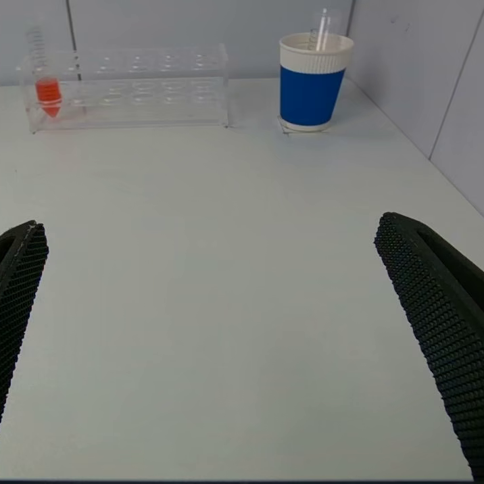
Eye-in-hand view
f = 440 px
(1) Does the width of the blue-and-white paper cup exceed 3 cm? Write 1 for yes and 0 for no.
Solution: 1
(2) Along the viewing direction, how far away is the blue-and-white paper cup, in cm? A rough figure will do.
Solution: roughly 45 cm
